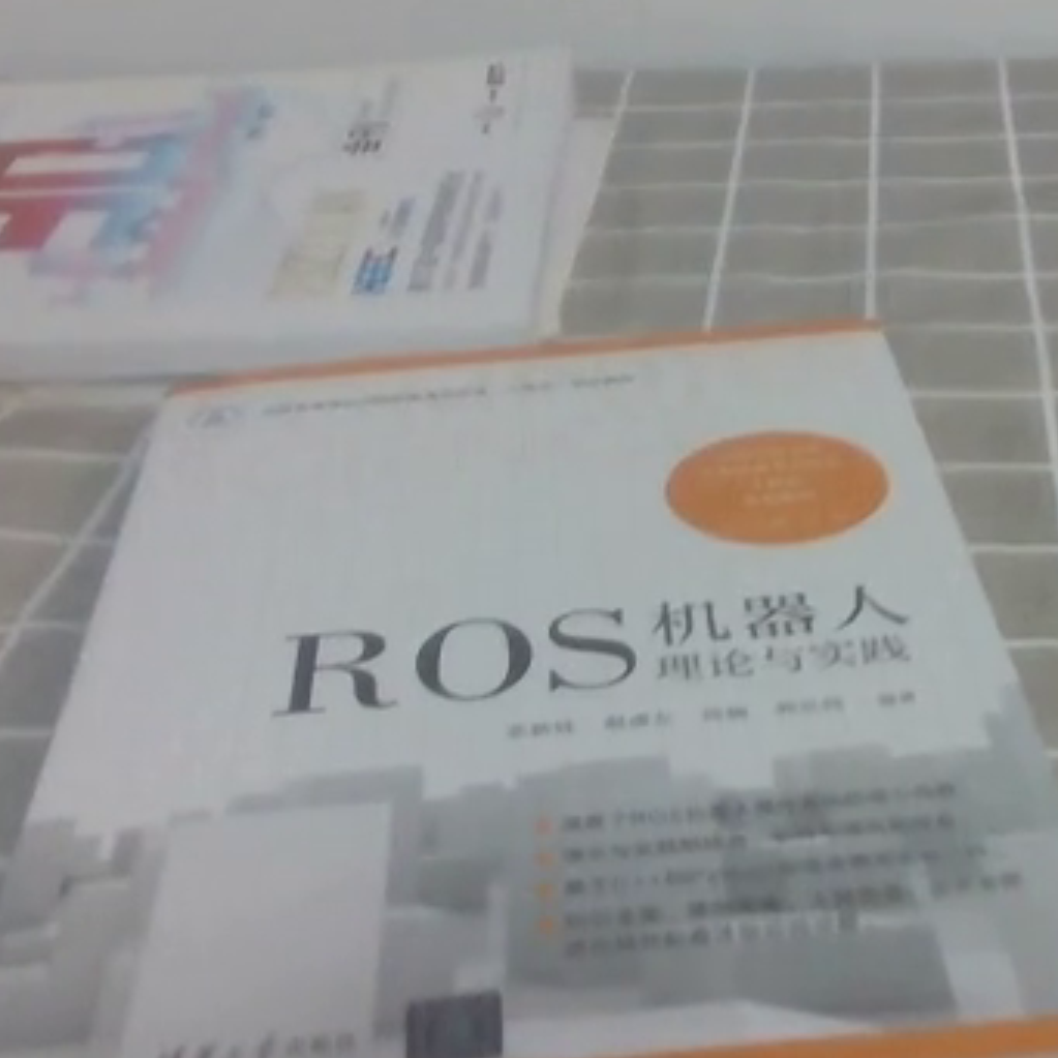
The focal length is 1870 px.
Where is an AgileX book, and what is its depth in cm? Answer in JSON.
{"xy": [553, 811], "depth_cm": 33.5}
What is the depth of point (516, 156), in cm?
61.8
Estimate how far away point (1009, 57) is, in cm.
73.9
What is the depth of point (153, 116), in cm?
66.7
